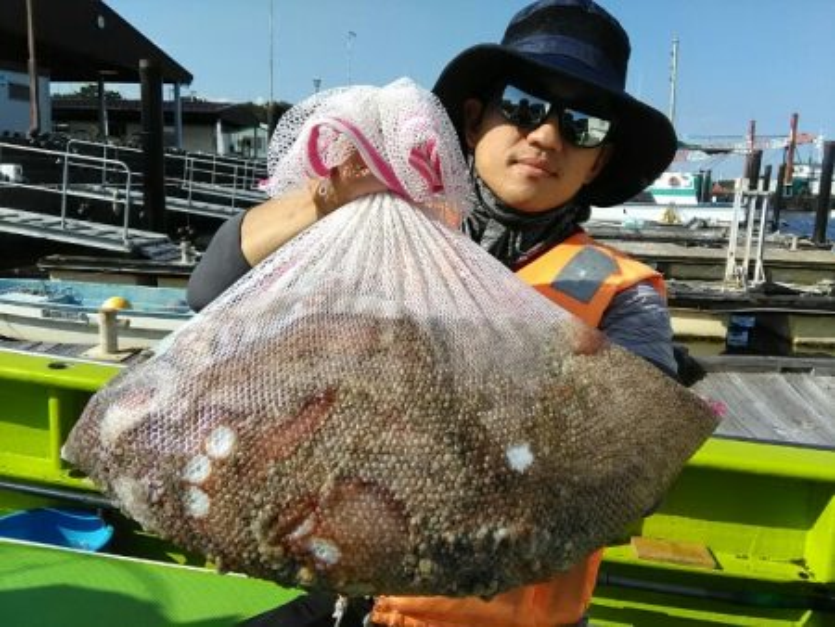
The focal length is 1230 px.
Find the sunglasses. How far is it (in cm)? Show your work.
Pixel: (544, 110)
Opposite edges: (496, 97), (607, 136)
Apparent size = √((607 - 496)² + (136 - 97)²) = 118 px
Physical size ≈ 14.3 cm
Distance = focal length · physical size / apparent size = 1230 · 14.3 / 118 = 149.1 cm
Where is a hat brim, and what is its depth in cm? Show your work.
Pixel: (631, 114)
Opposite edges: (455, 58), (668, 164)
Apparent size = √((668 - 455)² + (164 - 58)²) = 238 px
Physical size ≈ 30.4 cm
Distance = focal length · physical size / apparent size = 1230 · 30.4 / 238 = 157.1 cm
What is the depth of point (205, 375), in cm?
121.4
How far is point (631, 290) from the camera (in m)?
1.484
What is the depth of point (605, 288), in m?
1.476
